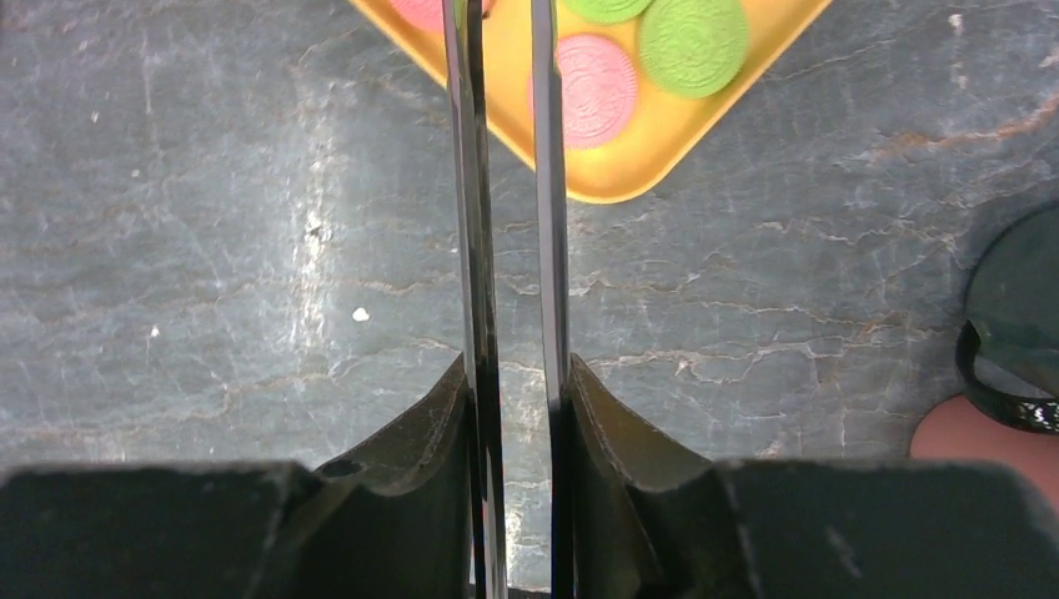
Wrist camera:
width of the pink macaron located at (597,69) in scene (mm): 31
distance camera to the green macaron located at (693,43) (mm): 213
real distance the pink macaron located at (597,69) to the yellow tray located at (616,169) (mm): 41
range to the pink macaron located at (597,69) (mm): 216
